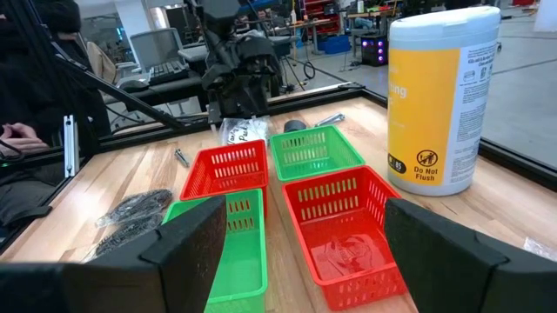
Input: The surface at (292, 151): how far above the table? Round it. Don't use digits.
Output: three centimetres
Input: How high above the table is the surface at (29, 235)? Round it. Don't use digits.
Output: zero centimetres
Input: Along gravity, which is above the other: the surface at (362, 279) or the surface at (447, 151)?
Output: the surface at (447, 151)
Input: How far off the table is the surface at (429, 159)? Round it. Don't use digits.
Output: six centimetres
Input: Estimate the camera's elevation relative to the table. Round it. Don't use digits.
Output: twenty-five centimetres
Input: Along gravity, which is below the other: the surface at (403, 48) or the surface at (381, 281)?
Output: the surface at (381, 281)
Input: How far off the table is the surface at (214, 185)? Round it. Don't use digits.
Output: zero centimetres
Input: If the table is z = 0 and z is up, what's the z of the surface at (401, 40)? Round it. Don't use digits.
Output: twenty centimetres
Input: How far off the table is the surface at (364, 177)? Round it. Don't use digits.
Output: five centimetres
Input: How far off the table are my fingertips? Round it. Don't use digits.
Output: eighteen centimetres
